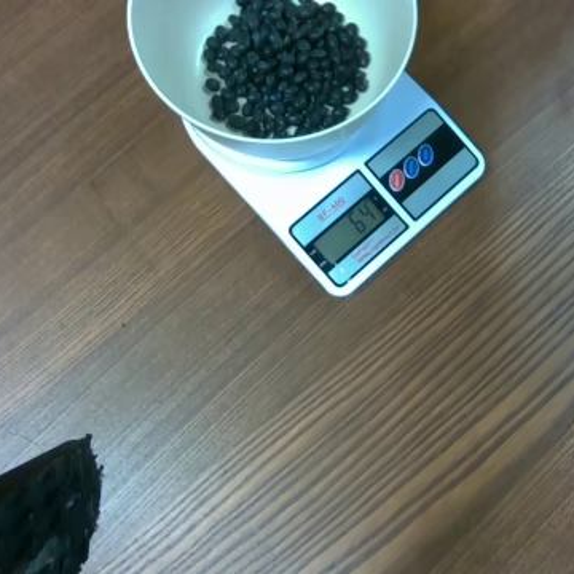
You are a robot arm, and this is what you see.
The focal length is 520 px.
[request] Shift needed to aim at the white bowl located at (174, 24), excluding any forward motion?
[reply] left 11.5 centimeters, up 7.9 centimeters
[request] What is the projected distance from the fingertips to the white bowl located at (174, 24) along the approach direction?
[reply] 30.3 centimeters
[request] you're the gripper. is the white scale located at (346, 209) less than 20 centimeters from your fingertips?
[reply] no
